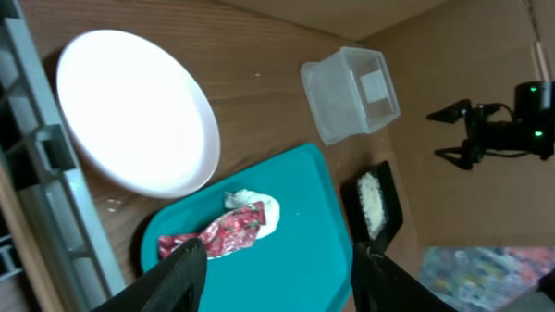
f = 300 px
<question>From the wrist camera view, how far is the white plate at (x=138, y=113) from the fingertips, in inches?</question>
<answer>approximately 11.6in</answer>
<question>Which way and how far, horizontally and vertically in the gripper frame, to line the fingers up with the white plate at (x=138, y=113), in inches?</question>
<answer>6.2in to the left / 1.6in down</answer>
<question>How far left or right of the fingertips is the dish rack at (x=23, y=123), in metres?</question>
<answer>0.169m to the left</answer>
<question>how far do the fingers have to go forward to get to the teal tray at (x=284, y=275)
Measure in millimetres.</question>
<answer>approximately 253mm</answer>
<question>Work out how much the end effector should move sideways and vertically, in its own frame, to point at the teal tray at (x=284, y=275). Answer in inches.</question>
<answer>0.3in to the right / 12.0in down</answer>
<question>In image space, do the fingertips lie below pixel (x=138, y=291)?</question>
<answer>no</answer>
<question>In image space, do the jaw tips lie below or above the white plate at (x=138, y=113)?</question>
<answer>below</answer>
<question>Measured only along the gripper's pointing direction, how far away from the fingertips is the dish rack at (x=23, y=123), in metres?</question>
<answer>approximately 0.112m</answer>
